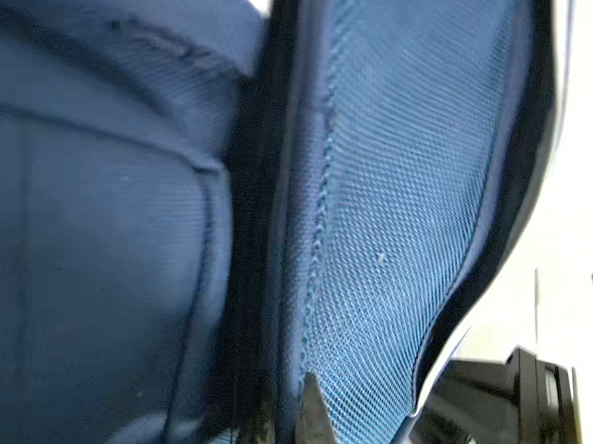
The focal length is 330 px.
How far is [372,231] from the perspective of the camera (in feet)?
0.310

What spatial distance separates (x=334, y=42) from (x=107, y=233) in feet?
0.184

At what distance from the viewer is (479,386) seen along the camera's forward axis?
0.601 feet

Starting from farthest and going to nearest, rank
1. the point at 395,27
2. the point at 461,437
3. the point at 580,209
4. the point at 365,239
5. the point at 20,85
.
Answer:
the point at 580,209
the point at 461,437
the point at 365,239
the point at 395,27
the point at 20,85

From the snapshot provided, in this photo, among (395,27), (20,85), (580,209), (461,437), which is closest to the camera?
(20,85)

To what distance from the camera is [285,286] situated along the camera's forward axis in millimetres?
78

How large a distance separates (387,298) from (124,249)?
7.7 cm

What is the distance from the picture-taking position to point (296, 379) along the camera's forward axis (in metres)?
0.079

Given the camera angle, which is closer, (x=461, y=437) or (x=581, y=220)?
(x=461, y=437)

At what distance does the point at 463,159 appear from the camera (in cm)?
10.8

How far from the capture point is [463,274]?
5.16 inches

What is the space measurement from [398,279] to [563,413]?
0.415 ft

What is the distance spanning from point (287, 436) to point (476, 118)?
10.0 cm

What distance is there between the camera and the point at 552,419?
0.164 meters

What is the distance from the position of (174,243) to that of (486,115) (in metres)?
0.101

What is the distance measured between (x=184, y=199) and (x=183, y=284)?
19 mm

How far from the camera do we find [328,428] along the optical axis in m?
0.078

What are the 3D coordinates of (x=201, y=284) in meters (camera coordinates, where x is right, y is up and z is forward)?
(-0.023, -0.014, 0.080)

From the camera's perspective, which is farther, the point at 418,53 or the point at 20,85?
the point at 418,53

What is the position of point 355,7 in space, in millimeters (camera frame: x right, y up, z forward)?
(11, 39, 63)

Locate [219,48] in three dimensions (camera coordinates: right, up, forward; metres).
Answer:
(-0.015, 0.031, 0.062)

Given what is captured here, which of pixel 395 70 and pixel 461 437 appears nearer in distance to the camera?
pixel 395 70

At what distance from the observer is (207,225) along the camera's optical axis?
77 millimetres
